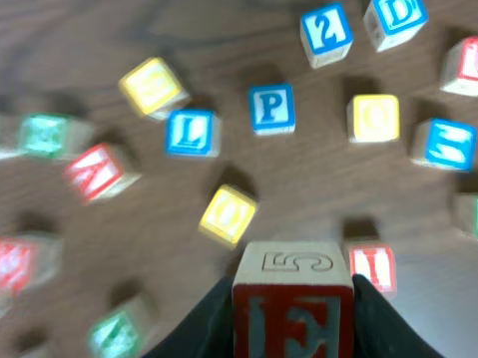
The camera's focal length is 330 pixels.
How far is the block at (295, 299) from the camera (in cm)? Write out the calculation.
Real size ≈ 2.8 cm
Endpoints: (233, 299), (353, 299)
Size in pixels = 353 - 233 = 120 px
Depth = focal length * real size / size in pixels = 330 * 2.8 / 120 = 7.7 cm
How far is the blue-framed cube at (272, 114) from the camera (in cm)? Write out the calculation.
Real size ≈ 3.4 cm
Endpoints: (270, 85), (274, 133)
Size in pixels = sqrt((274 - 270)^2 + (133 - 85)^2) = 48 px
Depth = focal length * real size / size in pixels = 330 * 3.4 / 48 = 23.4 cm
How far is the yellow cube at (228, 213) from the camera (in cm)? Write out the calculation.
Real size ≈ 3.5 cm
Endpoints: (216, 236), (241, 193)
Size in pixels = sqrt((241 - 216)^2 + (236 - 193)^2) = 50 px
Depth = focal length * real size / size in pixels = 330 * 3.5 / 50 = 23.1 cm
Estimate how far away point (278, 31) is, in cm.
25.4
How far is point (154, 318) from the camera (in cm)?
25.7
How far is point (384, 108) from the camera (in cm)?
22.3
